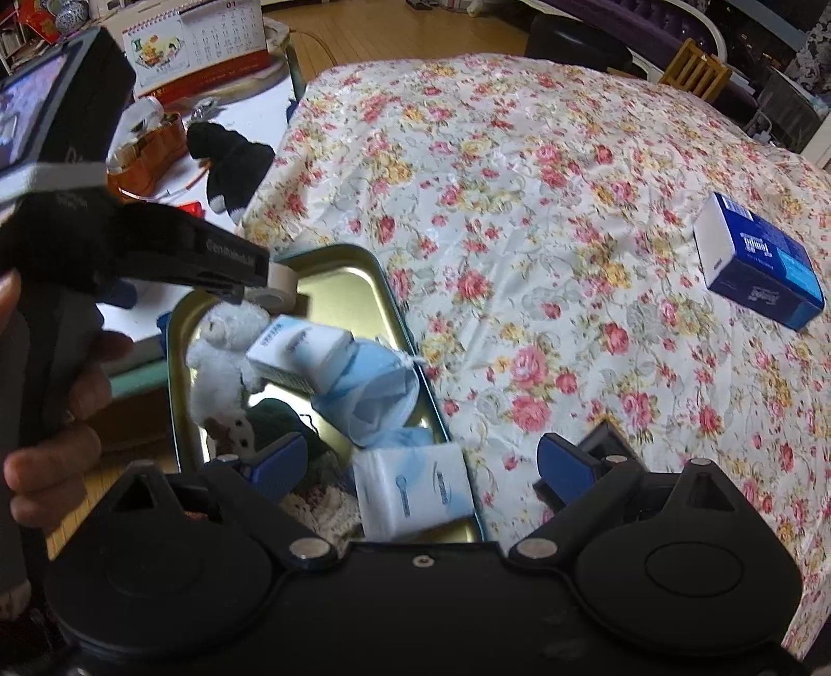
Q1. Would the tape roll appear on the left or right if this photo were shown unmirrored?
A1. left

Q2. With x growing to the right, is centre_x minus the blue box at (751, 263)'s x greater than zero?
A2. no

Q3. Right or left: which direction should I push the white plush bear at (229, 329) to widen its gap from the photo's centre line?
A3. left

Q4. Suppose you trimmed away the right half of the picture. Would most of the white plush bear remain?
A4. yes

